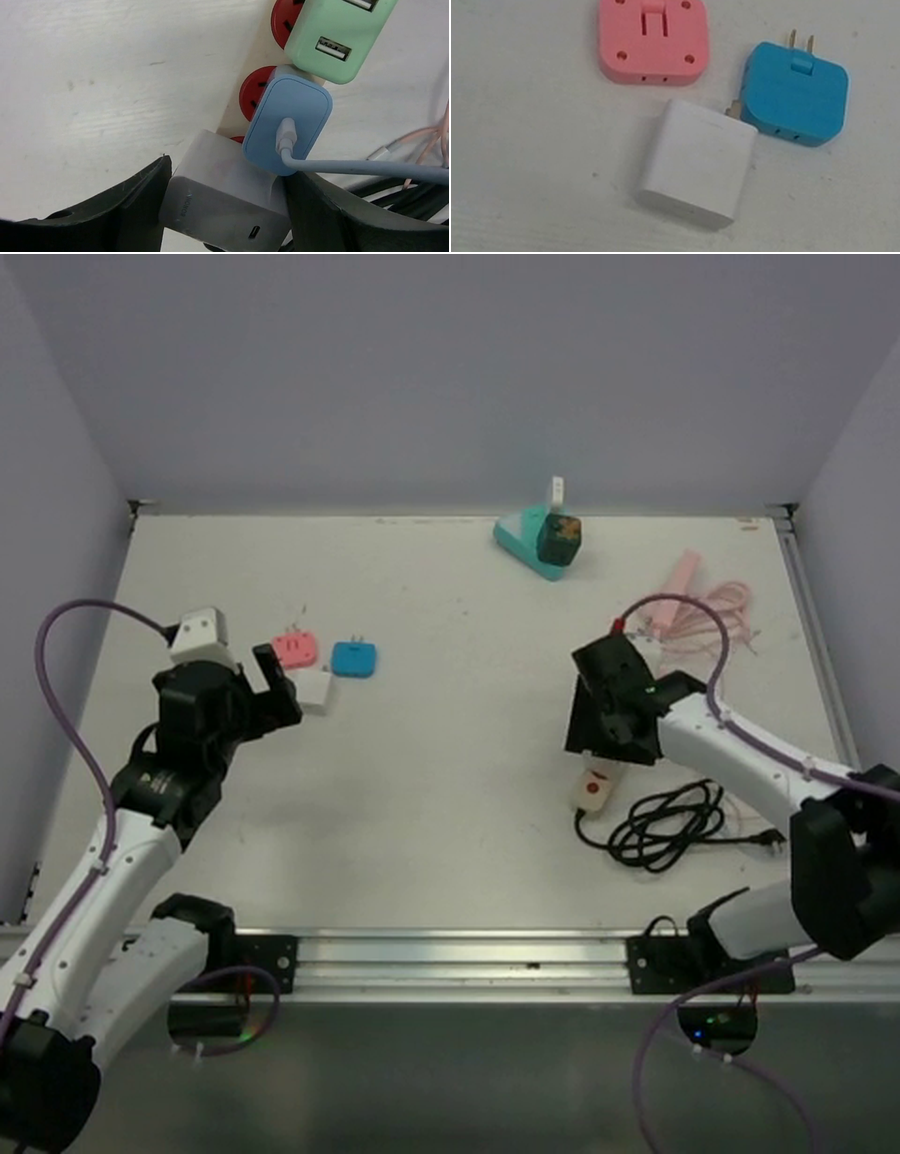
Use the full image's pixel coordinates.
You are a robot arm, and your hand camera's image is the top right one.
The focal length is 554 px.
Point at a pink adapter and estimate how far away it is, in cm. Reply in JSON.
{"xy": [654, 37], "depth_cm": 32.1}
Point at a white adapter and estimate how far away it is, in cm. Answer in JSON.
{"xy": [696, 161], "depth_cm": 29.4}
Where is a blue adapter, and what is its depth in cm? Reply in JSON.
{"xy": [797, 92], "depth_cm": 33.5}
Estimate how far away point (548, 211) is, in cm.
29.9
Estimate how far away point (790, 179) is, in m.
0.338
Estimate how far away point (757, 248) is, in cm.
32.3
